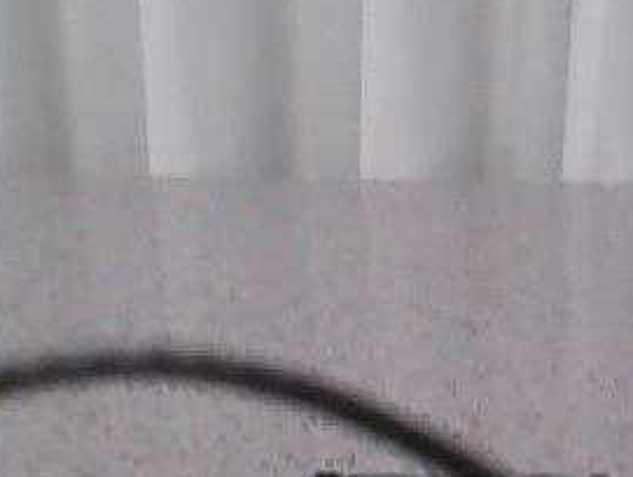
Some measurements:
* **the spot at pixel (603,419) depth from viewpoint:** 380 millimeters
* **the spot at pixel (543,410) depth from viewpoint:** 391 millimeters
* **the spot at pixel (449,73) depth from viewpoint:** 719 millimeters
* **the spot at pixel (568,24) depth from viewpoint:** 693 millimeters
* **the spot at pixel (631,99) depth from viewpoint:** 692 millimeters
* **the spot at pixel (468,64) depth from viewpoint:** 724 millimeters
